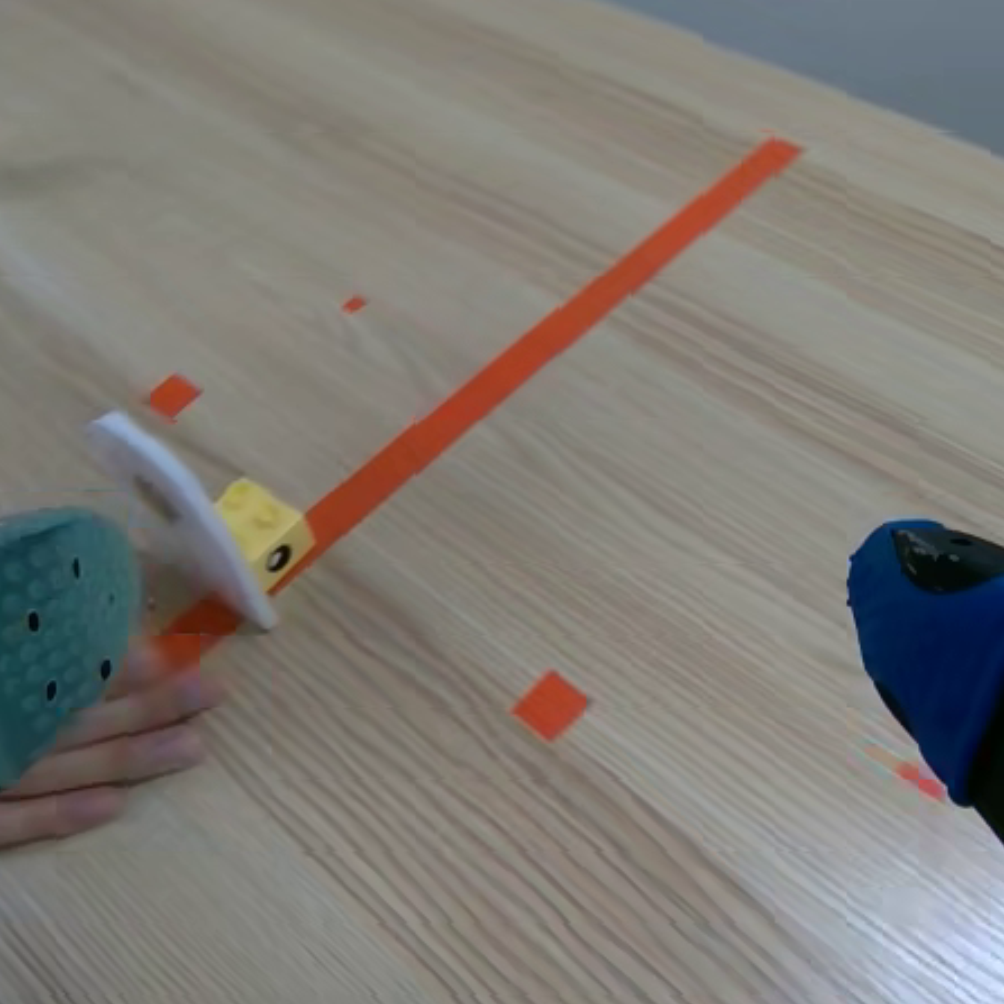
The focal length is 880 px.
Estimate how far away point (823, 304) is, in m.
0.40
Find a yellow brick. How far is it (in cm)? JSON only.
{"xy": [272, 533], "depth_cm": 31.1}
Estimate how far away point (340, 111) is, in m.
0.49
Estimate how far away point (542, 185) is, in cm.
45.2
